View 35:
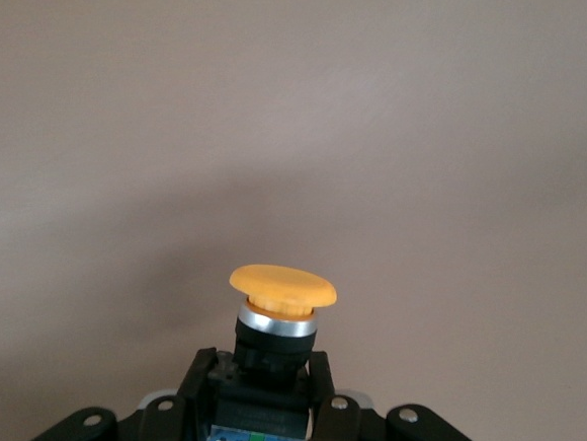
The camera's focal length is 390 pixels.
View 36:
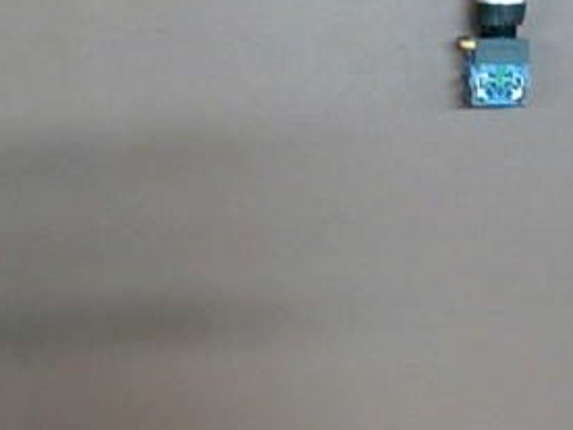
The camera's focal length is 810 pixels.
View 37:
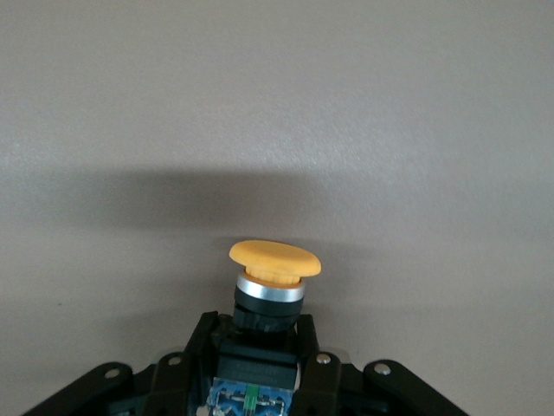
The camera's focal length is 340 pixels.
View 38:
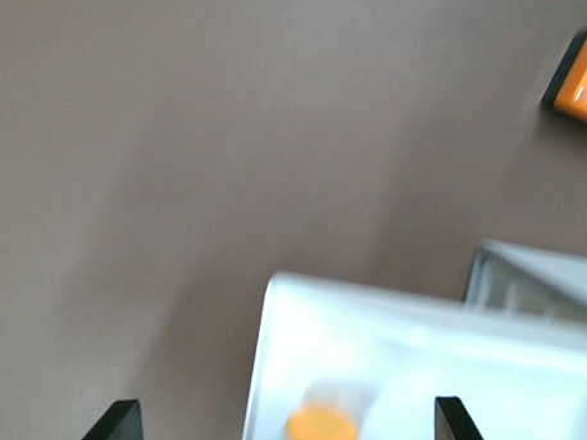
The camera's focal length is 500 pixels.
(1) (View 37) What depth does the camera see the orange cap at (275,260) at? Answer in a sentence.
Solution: From where the picture was taken, the orange cap at (275,260) is about 13.6 cm away.
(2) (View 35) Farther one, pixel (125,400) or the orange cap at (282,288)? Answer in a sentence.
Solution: Of pixel (125,400) and the orange cap at (282,288), the one with the larger depth is pixel (125,400).
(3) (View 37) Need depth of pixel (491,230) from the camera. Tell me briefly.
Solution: From the lens, pixel (491,230) is about 17.6 cm away.
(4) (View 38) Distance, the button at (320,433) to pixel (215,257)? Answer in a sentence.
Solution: The distance of the button at (320,433) from pixel (215,257) is about 26.5 cm.
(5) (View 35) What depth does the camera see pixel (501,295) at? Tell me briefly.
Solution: The camera's distance to pixel (501,295) comes out to 43.2 cm.
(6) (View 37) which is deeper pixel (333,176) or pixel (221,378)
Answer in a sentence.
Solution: Comparing how far pixel (333,176) and pixel (221,378) are from the camera, the farther is pixel (333,176).
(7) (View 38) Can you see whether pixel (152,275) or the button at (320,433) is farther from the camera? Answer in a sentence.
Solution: Of the pair pixel (152,275) and the button at (320,433), the one farther out is pixel (152,275).
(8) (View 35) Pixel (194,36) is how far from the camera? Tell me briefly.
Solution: Pixel (194,36) has a depth from the camera of 37.8 cm.
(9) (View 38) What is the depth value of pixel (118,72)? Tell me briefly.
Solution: The camera is separated from pixel (118,72) by 47.1 cm.
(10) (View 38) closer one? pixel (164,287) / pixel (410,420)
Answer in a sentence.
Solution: Of pixel (164,287) and pixel (410,420), the camera is closer to pixel (410,420).
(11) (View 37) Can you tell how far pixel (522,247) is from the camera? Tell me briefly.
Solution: The camera's distance to pixel (522,247) comes out to 17.7 cm.
